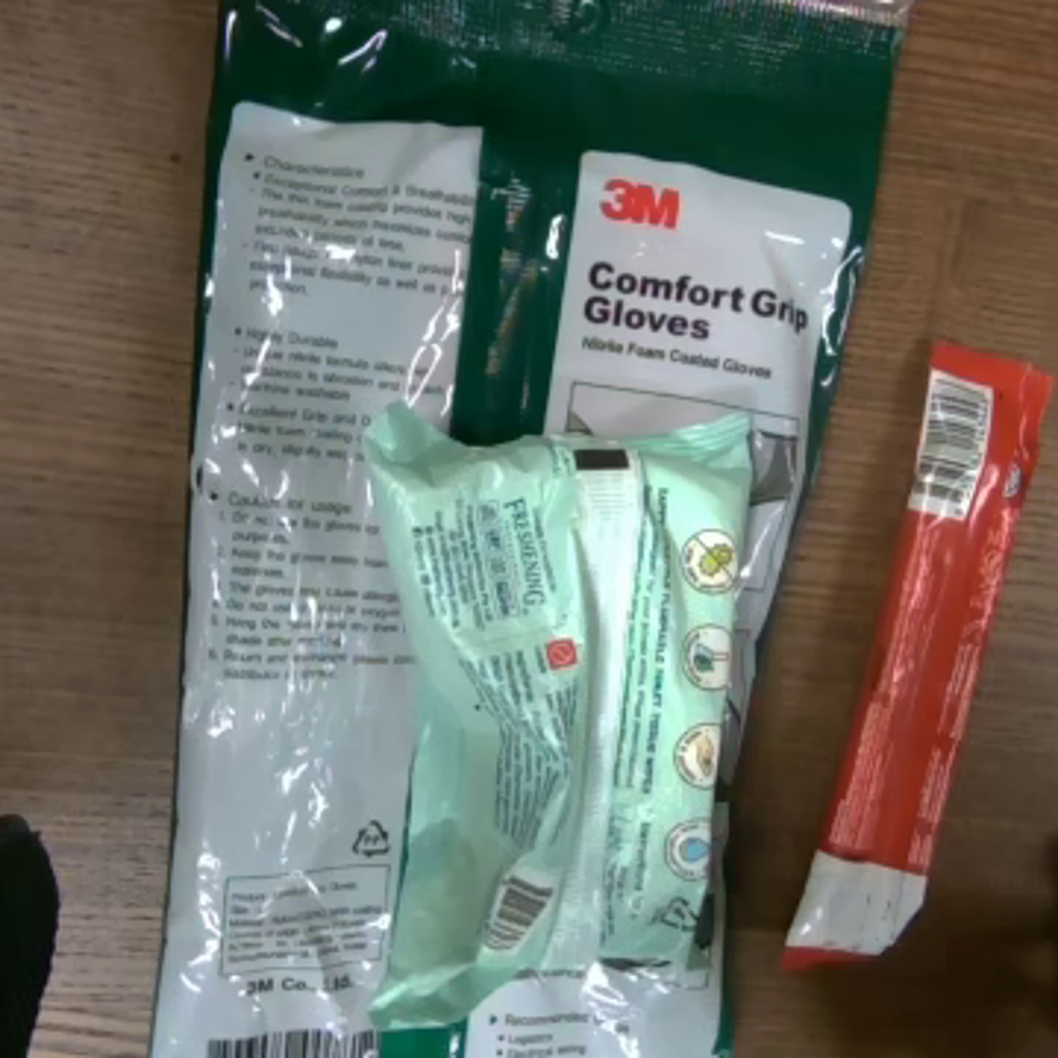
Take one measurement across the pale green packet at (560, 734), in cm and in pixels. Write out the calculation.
Real size ≈ 10.8 cm
Edges: (559, 438), (562, 967)
Size in the image = sqrt((562 - 559)^2 + (967 - 438)^2) = 529 px
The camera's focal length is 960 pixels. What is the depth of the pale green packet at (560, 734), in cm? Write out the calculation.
Distance = focal length * real size / size in the image = 960 * 10.8 / 529 = 19.6 cm
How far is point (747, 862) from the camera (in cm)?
23.7
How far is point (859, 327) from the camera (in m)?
0.222
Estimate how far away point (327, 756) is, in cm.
20.0
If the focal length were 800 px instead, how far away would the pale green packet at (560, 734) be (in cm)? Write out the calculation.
Distance = focal length * real size / size in the image = 800 * 10.8 / 529 = 16.3 cm
